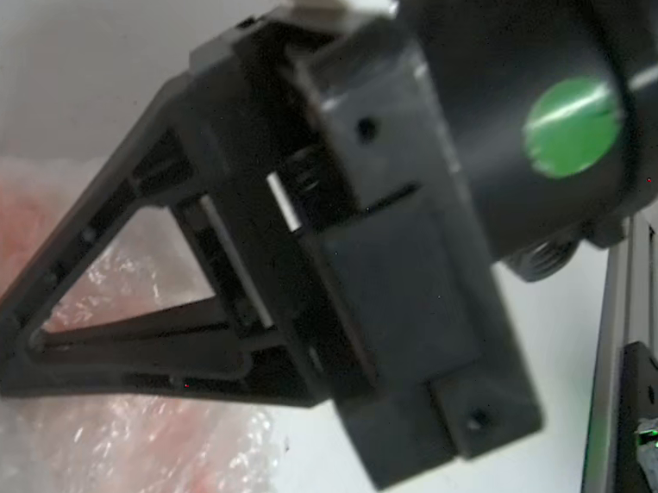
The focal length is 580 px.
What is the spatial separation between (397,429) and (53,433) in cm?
8.9

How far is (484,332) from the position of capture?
86 millimetres

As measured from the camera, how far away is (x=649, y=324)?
532 millimetres

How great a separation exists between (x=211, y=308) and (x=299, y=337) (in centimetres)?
2.3

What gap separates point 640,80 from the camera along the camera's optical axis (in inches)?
3.87

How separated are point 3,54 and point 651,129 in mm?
180

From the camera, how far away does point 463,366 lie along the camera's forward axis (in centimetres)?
8.8

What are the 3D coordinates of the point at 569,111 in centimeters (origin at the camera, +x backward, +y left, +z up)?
(-9.9, -3.4, 1.9)

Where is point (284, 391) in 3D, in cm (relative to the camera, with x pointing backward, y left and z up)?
(-10.6, 0.9, -2.5)

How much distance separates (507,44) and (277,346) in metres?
0.059

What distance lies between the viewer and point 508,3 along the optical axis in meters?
0.100

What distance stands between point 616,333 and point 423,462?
420 mm

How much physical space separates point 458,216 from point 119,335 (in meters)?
0.071

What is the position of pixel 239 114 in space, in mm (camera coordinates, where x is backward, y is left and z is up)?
(-92, 15, 20)

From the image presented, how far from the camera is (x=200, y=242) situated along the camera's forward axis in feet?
0.342

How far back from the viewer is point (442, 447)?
9.8 centimetres

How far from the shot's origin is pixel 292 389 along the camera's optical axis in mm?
106

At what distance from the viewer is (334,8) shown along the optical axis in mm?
89
